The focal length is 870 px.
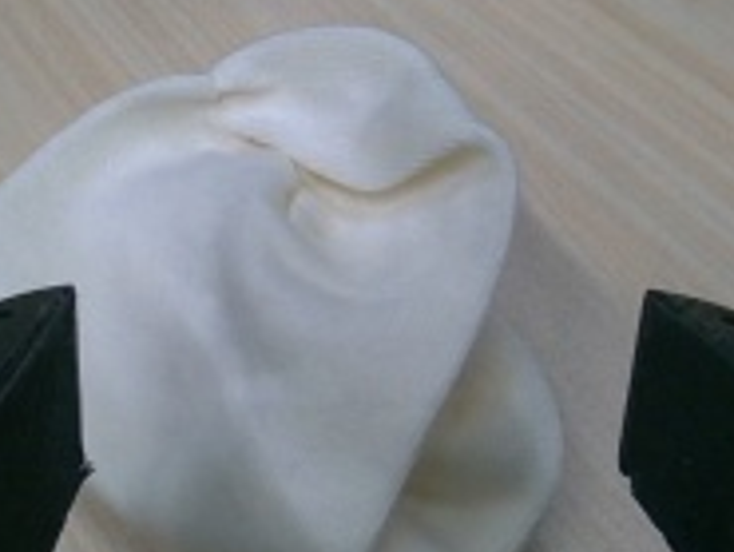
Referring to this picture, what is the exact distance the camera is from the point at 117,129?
144mm

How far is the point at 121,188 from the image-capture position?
0.14 meters

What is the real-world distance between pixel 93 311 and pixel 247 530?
4.2 cm

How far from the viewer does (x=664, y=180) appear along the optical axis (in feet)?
0.53

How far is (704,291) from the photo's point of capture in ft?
0.50

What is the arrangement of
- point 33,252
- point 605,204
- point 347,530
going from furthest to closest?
1. point 605,204
2. point 33,252
3. point 347,530

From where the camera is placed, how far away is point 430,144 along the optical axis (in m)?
0.13

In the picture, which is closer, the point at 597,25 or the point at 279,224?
the point at 279,224

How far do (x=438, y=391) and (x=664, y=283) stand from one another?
5.8 centimetres

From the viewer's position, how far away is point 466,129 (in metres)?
0.12

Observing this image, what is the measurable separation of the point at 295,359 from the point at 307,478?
16mm

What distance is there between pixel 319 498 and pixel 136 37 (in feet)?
0.34

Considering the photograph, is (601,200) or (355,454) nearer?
(355,454)

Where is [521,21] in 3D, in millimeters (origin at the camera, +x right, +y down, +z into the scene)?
(30, -50, 175)

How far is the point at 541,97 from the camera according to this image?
167 millimetres

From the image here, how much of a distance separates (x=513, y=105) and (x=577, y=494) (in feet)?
0.24

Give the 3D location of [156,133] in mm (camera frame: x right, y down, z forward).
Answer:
(-36, -25, 146)

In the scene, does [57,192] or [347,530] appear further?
[57,192]

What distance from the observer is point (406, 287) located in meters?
0.12

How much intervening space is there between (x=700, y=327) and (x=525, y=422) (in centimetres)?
4.3

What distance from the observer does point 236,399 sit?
0.12 m

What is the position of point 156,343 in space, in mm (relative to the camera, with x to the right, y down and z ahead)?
(-31, 10, 123)

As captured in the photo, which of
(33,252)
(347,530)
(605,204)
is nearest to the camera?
(347,530)
